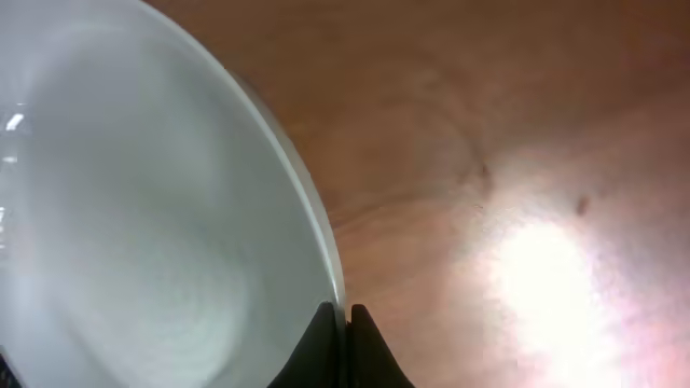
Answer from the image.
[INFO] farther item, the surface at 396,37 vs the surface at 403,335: The surface at 403,335
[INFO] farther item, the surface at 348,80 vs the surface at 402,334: The surface at 402,334
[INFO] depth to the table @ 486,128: 12 inches
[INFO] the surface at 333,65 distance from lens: 11 inches
